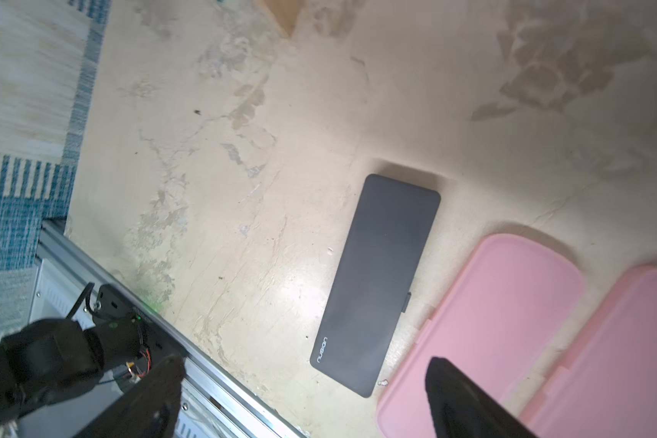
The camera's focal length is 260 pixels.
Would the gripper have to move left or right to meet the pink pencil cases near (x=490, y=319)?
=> My answer: right.
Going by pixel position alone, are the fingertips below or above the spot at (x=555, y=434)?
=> The fingertips appear above the spot at (x=555, y=434) in the photo.
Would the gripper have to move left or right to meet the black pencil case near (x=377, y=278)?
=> My answer: right.
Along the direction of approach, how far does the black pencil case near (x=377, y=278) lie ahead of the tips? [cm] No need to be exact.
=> 14 cm along the approach axis.
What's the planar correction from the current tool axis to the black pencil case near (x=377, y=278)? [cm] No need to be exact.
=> To center the black pencil case near (x=377, y=278) on the tool axis, the gripper moves 7 cm to the right and 6 cm down.
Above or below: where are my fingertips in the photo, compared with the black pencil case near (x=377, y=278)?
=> The fingertips appear below the black pencil case near (x=377, y=278) in the photo.
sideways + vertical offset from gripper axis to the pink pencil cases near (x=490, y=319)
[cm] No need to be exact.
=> Shift 17 cm to the right and 8 cm down.
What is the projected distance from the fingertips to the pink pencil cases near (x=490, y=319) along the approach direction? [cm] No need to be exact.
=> 11 cm or so.
